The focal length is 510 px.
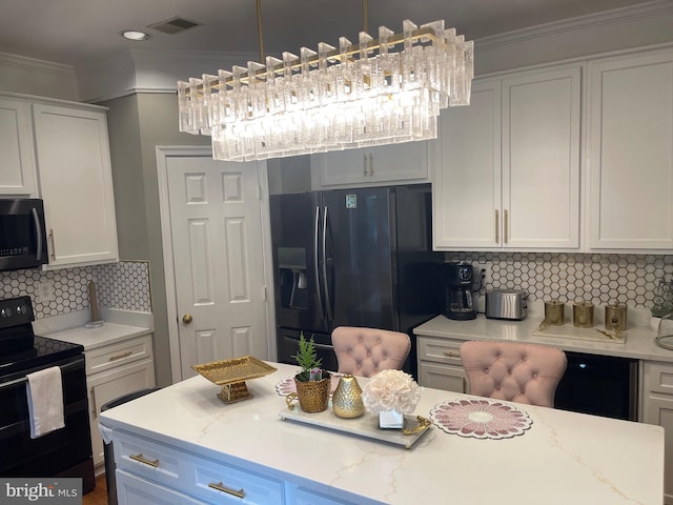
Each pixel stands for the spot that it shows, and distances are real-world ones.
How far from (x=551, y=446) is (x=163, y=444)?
1.33m

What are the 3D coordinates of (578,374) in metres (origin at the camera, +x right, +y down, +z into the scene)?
(1.24, 0.62, 2.61)

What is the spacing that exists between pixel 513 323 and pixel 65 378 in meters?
2.63

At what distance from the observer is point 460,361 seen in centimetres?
296

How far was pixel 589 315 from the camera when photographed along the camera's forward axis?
294cm

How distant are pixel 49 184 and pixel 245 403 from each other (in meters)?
2.03

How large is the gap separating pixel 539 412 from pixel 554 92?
1.78 metres

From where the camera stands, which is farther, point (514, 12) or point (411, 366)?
point (411, 366)

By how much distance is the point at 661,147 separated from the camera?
2.54 meters

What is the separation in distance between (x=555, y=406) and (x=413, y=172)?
1.58 meters

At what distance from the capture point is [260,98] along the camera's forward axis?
176cm

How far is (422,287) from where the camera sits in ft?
10.6

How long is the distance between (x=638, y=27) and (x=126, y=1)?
2.56 m

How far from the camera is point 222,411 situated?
6.53 ft

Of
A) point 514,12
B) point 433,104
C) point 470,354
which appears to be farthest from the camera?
point 514,12

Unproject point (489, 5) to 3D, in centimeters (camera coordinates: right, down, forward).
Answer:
(76, -123, 254)

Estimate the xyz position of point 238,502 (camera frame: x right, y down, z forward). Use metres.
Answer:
(-0.33, 0.83, 1.69)

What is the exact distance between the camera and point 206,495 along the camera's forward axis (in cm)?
176

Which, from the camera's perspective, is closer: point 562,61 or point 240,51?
point 562,61

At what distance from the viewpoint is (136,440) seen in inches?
76.7

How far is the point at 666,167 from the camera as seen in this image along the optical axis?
8.34 feet

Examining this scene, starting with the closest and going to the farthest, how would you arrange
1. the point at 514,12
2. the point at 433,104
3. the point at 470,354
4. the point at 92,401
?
the point at 433,104 → the point at 470,354 → the point at 514,12 → the point at 92,401
